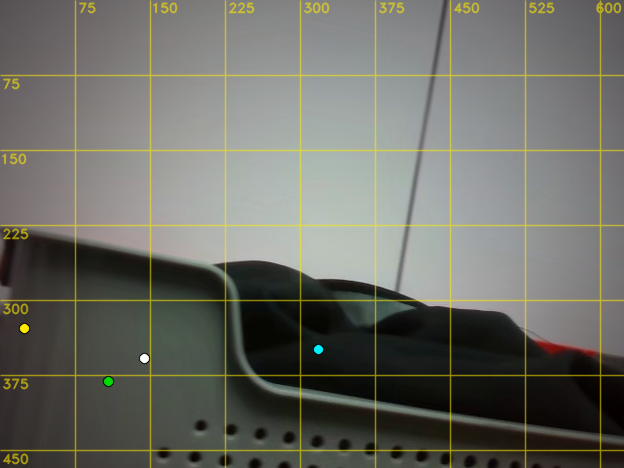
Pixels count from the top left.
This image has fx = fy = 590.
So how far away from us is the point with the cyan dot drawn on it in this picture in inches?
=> 8.5
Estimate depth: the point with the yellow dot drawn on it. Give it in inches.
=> 7.4
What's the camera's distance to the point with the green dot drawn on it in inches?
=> 7.5
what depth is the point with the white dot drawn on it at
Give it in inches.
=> 7.6
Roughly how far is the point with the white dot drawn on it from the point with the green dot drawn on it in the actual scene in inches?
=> 0.5
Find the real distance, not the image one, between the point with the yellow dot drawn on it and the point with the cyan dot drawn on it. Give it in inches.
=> 3.8
